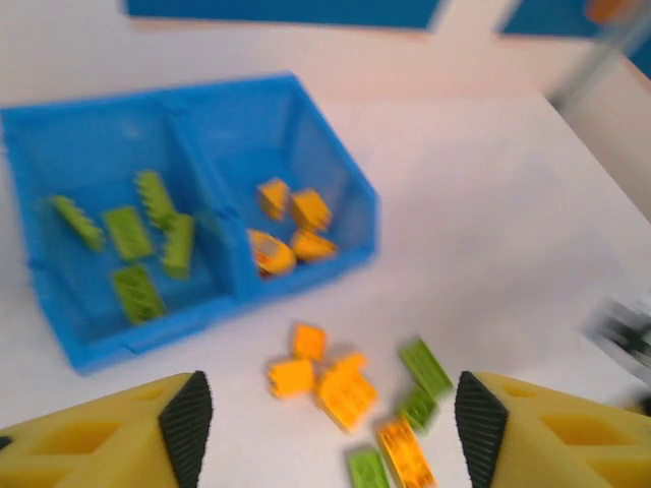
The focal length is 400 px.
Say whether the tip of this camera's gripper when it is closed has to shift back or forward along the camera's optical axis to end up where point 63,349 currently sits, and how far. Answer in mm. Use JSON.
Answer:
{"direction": "forward", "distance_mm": 214}

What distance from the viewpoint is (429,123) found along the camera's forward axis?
0.684 meters

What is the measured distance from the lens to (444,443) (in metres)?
0.407

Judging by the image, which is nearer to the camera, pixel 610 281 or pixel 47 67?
pixel 47 67

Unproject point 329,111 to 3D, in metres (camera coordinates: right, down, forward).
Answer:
(0.005, -0.210, 0.634)

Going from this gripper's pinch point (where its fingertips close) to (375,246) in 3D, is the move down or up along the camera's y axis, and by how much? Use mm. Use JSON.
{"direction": "up", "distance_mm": 32}

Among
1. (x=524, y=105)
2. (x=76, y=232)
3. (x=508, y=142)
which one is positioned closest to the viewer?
(x=76, y=232)

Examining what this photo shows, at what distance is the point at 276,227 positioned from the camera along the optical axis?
489 millimetres

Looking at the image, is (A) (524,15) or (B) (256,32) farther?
(A) (524,15)

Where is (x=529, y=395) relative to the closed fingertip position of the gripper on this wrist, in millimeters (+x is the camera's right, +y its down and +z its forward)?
(37, -6, -18)

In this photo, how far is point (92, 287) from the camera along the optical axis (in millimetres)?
399

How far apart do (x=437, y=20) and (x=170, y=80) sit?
0.391 meters

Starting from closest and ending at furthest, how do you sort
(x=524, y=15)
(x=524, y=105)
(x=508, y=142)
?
1. (x=524, y=15)
2. (x=508, y=142)
3. (x=524, y=105)

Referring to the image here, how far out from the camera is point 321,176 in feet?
1.594

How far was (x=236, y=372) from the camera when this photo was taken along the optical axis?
0.393 meters

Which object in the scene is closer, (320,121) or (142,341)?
(142,341)

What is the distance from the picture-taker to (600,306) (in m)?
0.560

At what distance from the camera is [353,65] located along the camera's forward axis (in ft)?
1.977

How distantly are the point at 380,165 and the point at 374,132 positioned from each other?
69mm

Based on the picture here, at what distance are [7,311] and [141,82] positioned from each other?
0.314m

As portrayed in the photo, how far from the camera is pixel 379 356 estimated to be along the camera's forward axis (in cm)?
43.9

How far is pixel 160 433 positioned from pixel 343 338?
0.381m

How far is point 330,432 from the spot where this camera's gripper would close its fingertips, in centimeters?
32.8

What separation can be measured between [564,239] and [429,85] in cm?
33.7

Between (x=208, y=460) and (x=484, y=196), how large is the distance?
516mm

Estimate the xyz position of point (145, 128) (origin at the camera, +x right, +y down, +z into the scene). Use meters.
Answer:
(-0.195, -0.124, 0.430)

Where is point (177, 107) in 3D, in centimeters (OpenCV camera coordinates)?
(-15.3, -14.0, 41.0)
